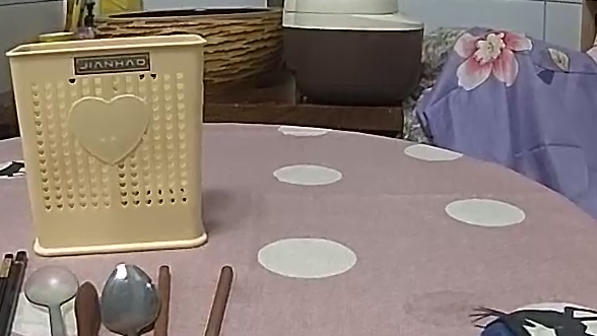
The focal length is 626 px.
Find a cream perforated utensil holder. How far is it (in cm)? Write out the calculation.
Position in the image: (118, 146)
Opposite edges: (24, 149), (200, 140)
Size in pixels = sqrt((200 - 24)^2 + (149 - 140)^2) = 176 px
Actual size ≈ 12.8 cm
Distance from the camera = focal length * actual size / size in pixels = 626 * 12.8 / 176 = 45.5 cm
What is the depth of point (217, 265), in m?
0.437
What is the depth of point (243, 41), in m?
1.078
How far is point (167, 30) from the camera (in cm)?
103.6
